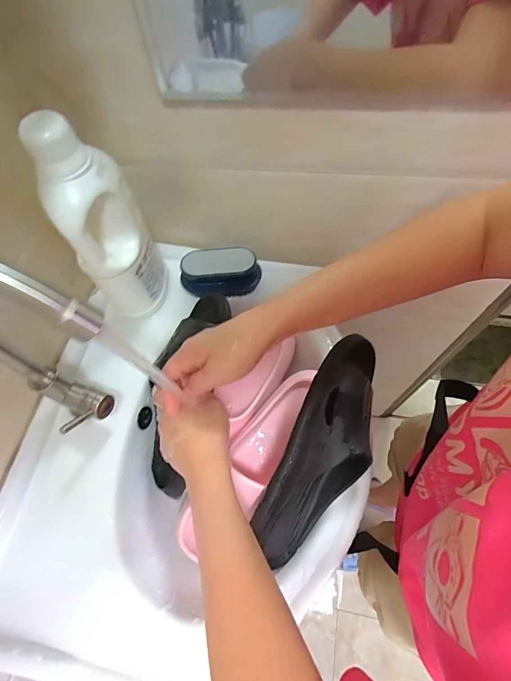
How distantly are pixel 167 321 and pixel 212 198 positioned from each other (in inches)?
7.01

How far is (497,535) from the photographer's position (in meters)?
0.178

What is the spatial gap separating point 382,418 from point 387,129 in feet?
3.429

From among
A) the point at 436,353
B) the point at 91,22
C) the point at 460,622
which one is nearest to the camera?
the point at 460,622

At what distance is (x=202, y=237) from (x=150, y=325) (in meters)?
0.149

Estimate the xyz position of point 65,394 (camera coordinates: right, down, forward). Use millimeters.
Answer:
(-211, 60, 391)

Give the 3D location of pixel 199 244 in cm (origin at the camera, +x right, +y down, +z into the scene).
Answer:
(-8.5, -14.6, 53.2)

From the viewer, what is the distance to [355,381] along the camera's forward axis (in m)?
0.349

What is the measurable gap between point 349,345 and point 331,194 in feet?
0.641

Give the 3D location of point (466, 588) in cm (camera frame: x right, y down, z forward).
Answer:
(11.2, 13.1, 18.6)

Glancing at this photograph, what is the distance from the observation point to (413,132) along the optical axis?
350 millimetres

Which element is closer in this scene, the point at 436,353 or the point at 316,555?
the point at 316,555

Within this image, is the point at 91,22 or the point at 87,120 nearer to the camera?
the point at 91,22

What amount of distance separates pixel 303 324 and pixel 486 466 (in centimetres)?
16.7

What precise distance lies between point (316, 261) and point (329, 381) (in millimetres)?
247

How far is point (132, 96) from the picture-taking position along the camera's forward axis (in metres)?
0.350

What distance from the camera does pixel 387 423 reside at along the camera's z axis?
4.006ft

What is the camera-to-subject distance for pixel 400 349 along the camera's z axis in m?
0.789

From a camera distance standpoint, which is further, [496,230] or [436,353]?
[436,353]

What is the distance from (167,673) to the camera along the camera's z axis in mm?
327

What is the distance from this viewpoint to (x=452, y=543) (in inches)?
8.29

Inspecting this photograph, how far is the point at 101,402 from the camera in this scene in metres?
0.382

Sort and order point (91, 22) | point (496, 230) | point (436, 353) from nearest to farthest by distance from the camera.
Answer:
point (496, 230), point (91, 22), point (436, 353)
